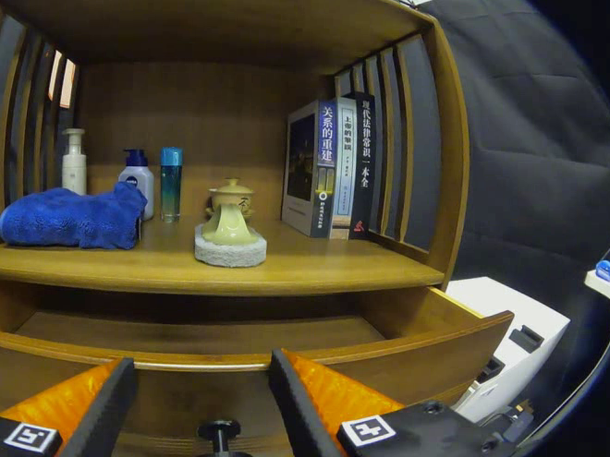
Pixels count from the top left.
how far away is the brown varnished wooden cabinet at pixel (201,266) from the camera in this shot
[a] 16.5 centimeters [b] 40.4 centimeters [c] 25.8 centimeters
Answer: c
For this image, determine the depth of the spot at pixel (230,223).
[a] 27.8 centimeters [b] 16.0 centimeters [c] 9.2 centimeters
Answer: a
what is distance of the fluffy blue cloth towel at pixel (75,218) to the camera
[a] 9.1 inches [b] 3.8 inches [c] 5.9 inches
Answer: a
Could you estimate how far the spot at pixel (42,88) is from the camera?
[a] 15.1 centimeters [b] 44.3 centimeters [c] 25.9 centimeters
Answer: c
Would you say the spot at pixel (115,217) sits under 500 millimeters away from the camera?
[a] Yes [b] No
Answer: a
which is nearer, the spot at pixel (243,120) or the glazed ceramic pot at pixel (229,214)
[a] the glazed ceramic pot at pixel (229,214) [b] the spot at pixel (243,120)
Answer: a
